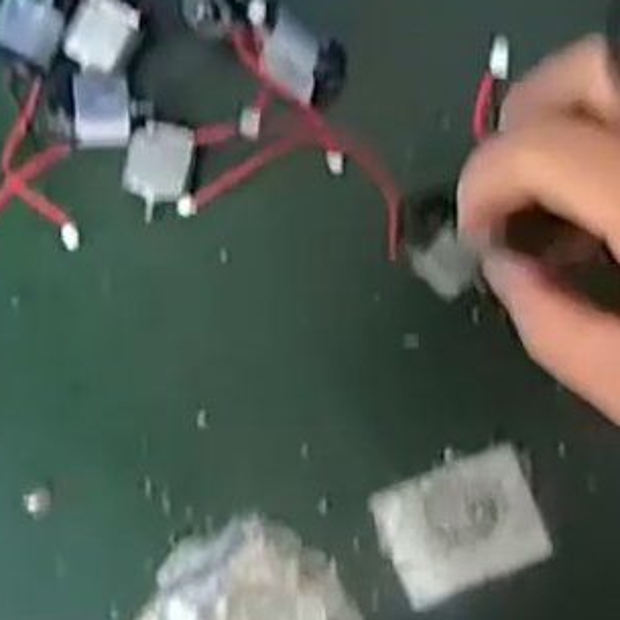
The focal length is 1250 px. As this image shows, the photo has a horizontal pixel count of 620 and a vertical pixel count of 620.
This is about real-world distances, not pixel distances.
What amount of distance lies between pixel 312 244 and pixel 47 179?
0.081 m

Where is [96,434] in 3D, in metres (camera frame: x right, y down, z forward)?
(-0.065, 0.038, 0.390)

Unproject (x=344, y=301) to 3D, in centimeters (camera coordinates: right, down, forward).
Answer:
(1.1, -0.3, 38.1)

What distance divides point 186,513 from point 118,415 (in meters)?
0.036

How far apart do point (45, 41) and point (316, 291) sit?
0.108 m

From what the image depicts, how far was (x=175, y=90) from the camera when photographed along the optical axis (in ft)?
1.271

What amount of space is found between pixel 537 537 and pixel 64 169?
0.181 meters

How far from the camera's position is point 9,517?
1.290ft

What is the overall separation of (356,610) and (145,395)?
0.301 feet

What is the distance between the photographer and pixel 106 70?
0.367m

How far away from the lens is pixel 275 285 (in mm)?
382

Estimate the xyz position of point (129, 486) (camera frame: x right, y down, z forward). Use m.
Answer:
(-0.055, 0.054, 0.389)

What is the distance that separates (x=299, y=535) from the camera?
0.383m

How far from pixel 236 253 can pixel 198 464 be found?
65 millimetres

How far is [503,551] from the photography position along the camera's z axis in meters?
0.377

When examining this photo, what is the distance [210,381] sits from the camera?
1.261 ft

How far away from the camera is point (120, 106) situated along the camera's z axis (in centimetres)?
36.6

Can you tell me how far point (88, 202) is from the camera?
38.0 cm
